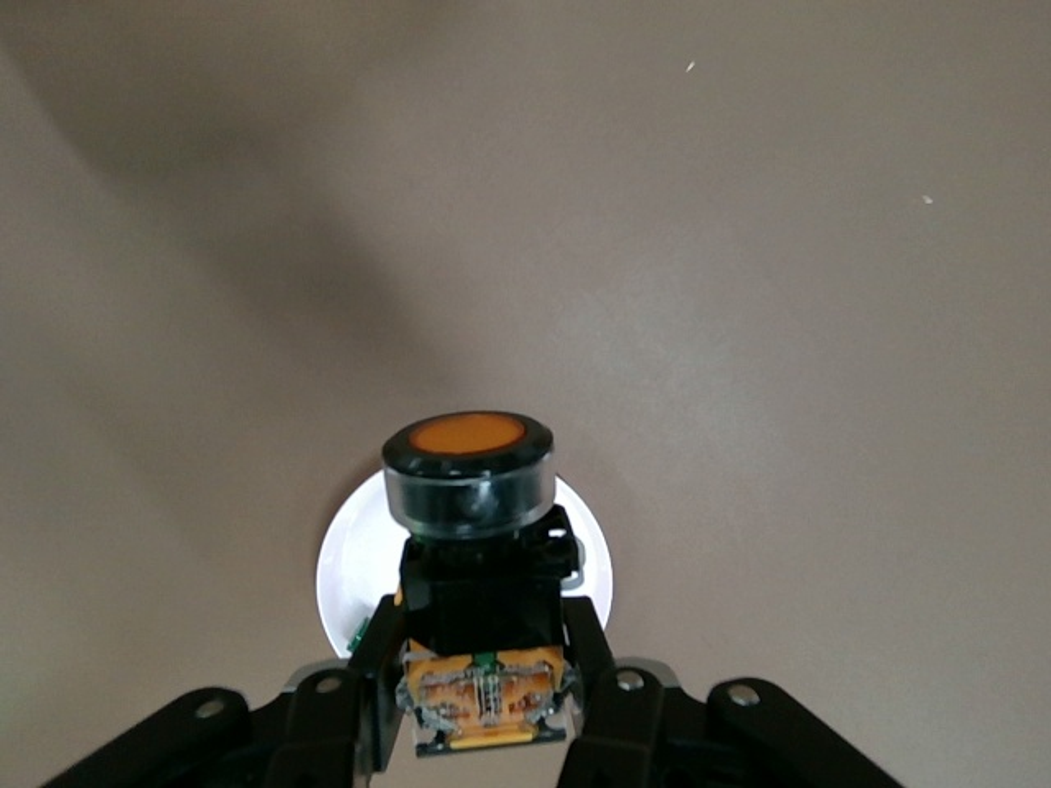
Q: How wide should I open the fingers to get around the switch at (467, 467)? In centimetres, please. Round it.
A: about 3cm
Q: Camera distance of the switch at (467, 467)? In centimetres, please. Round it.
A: about 12cm
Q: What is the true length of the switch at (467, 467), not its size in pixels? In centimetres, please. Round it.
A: about 7cm
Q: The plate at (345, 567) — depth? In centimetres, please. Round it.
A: about 40cm
